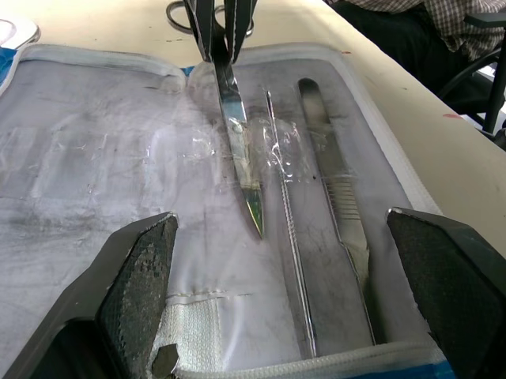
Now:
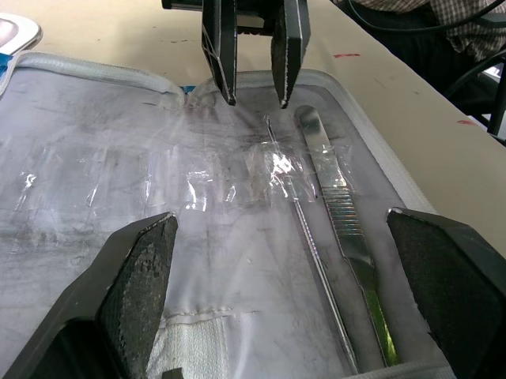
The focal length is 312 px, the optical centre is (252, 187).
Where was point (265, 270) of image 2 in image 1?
[259, 253]
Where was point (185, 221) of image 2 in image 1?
[183, 203]
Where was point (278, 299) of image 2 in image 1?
[271, 282]
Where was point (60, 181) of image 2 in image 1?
[63, 168]
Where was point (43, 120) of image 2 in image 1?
[46, 108]
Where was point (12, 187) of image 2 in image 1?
[17, 177]
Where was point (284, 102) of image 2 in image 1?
moved
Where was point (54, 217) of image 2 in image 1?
[57, 204]
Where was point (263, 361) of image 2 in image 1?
[254, 340]
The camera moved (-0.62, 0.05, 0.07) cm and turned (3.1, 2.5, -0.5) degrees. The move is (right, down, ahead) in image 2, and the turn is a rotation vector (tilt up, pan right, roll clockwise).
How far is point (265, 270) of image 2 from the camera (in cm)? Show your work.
In image 1: (259, 253)
Lens distortion: small
Without the rotation = (259, 253) rotated by (-3.1, -2.5, 0.5) degrees = (245, 271)
Parallax in x = 245 - 265 = -20 px
Pixels from centre = 245 - 252 = -7 px
Depth = (focal length * move right - pixels from centre * move ahead) / parallax = (312 * (-0.62) - (-7) * 0.07) / (-20) = (-193.44 - (-0.49)) / (-20) = -192.95 / (-20) = 9.6 cm
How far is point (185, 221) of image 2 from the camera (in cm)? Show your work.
In image 1: (183, 203)
Lens distortion: small
Without the rotation = (183, 203) rotated by (-3.1, -2.5, 0.5) degrees = (168, 220)
Parallax in x = 168 - 185 = -17 px
Pixels from centre = 168 - 252 = -84 px
Depth = (focal length * move right - pixels from centre * move ahead) / parallax = (312 * (-0.62) - (-84) * 0.07) / (-17) = (-193.44 - (-5.88)) / (-17) = -187.56 / (-17) = 11.0 cm
